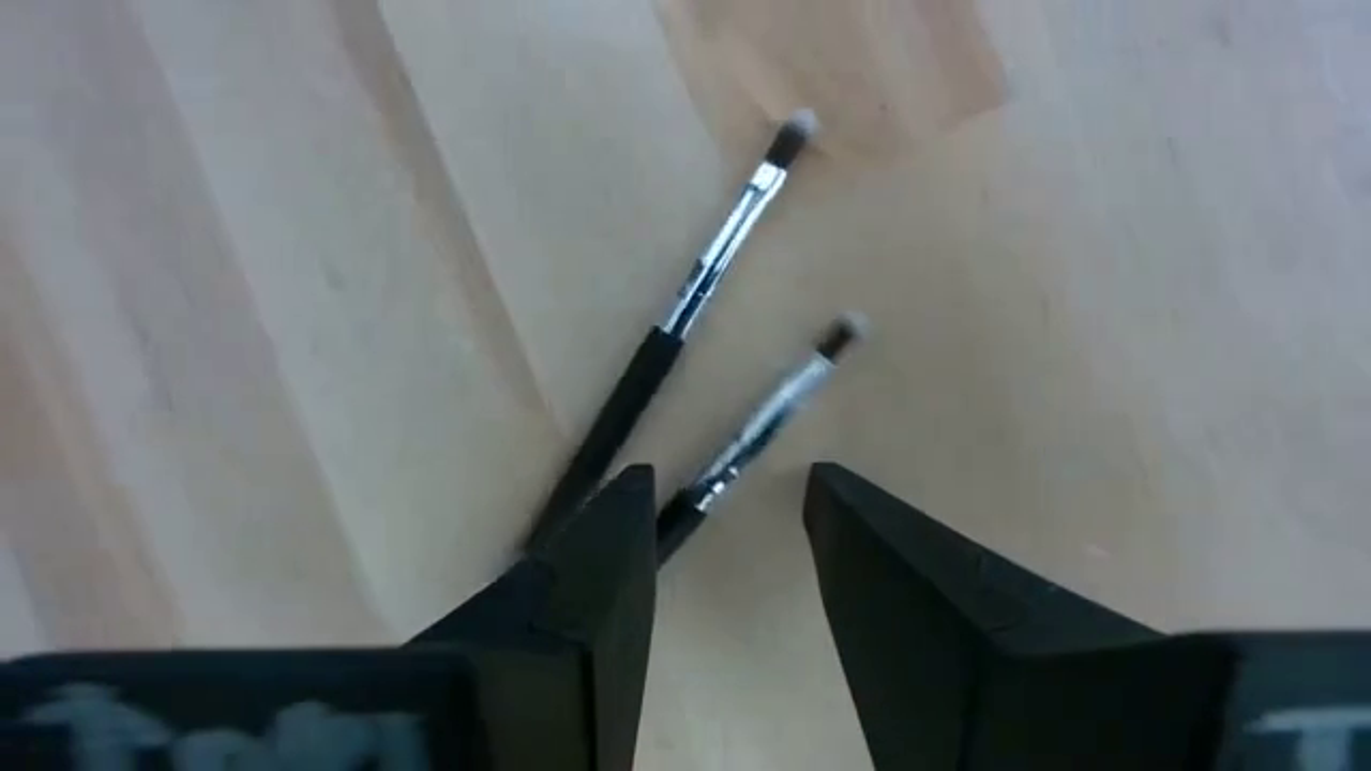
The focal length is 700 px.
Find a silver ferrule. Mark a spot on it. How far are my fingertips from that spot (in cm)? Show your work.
Where the fingertips would meet: pixel (748, 497), depth ≈ 10.9 cm
Silver ferrule: pixel (767, 178), depth ≈ 10.7 cm
Ahead = object depth − fingertip depth = 10.7 − 10.9 = -0.2 cm
Right of the fingertips ≈ 0.3 cm
Down from the fingertips ≈ -4.9 cm
Distance = √(ahead² + right² + down²) = √((-0.2)² + 0.3² + (-4.9)²) = 4.9 cm
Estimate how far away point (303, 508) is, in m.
0.128
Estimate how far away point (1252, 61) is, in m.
0.093
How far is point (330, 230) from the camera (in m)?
0.124
